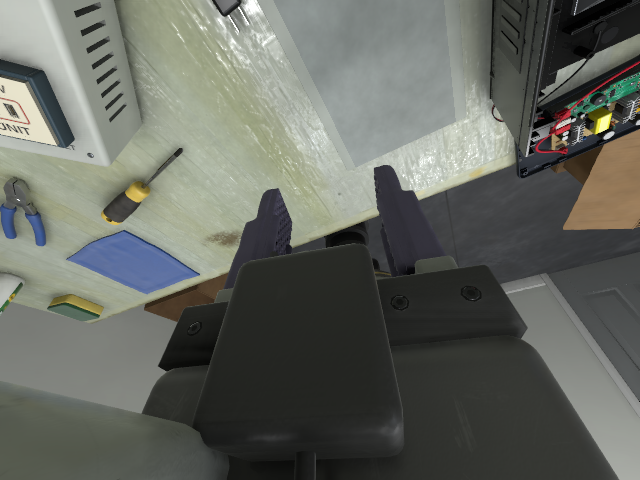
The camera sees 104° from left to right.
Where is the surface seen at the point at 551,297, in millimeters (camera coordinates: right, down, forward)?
(1996, 496, 2173)

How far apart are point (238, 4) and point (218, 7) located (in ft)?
0.062

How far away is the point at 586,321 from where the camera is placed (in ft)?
6.533

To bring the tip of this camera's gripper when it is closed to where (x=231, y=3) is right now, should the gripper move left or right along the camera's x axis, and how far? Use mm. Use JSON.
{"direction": "left", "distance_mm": 88}

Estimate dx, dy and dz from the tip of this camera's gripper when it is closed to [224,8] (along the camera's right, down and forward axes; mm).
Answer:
(-96, -191, 81)

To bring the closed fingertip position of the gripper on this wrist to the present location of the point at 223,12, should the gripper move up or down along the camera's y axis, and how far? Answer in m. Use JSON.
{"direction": "up", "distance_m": 0.189}

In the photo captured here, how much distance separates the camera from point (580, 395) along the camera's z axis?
70.75 inches

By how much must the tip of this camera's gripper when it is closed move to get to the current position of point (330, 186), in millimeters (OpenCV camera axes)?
(12, -64, 271)

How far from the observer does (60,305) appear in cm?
63.2

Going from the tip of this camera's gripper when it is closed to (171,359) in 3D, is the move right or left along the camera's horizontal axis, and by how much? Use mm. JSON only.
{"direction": "left", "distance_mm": 48}

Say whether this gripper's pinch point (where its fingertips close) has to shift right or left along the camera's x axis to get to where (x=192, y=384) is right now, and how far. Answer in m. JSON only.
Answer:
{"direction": "left", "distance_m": 0.038}

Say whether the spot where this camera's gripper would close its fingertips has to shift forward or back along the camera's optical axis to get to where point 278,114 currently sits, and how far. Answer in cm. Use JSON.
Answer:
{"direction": "forward", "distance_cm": 17.4}

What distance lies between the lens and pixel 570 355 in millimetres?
1929

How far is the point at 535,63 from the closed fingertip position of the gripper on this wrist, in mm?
204

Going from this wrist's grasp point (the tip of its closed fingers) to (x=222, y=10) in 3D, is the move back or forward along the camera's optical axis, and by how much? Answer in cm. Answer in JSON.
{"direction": "forward", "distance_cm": 8.2}

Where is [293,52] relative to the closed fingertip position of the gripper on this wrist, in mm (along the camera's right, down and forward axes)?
(-35, -180, 121)

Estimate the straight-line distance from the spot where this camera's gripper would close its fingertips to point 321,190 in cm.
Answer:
28.3

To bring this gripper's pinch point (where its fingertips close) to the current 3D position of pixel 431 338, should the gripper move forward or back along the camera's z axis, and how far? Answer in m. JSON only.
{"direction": "back", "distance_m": 0.097}
